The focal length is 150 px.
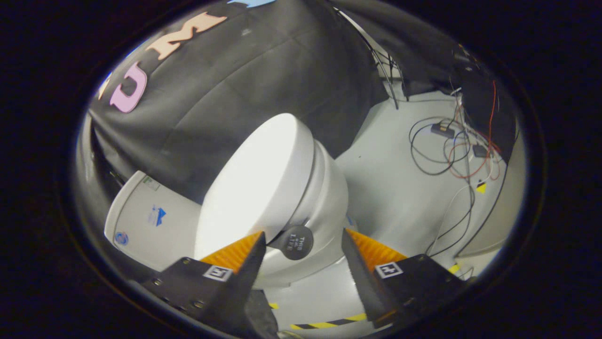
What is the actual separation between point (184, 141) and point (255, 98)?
403 mm

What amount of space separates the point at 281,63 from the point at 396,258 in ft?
2.394

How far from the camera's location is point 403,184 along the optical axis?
0.501 metres

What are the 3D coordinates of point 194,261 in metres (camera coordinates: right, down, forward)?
(-0.072, 0.064, 0.065)

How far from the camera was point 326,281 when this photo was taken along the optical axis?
399 mm

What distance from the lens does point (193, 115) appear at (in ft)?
1.610

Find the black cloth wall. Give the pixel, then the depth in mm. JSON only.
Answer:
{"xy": [244, 80], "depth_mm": 476}

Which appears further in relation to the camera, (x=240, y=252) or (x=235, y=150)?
(x=235, y=150)

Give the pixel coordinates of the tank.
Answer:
(150,221)

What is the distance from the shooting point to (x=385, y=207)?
1.637 feet

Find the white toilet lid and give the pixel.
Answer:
[254, 183]

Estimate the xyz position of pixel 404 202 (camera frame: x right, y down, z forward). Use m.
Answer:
(0.348, 0.109, 0.456)

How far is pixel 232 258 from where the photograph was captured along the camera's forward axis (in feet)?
0.286

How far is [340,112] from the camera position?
27.39 inches

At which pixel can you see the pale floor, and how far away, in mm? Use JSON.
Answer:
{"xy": [400, 188], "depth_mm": 500}

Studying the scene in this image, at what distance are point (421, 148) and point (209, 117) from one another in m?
0.916

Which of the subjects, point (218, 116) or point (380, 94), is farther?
point (380, 94)

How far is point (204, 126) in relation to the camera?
21.43 inches

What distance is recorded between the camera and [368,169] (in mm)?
655

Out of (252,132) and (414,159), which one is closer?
(414,159)

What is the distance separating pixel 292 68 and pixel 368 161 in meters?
0.588
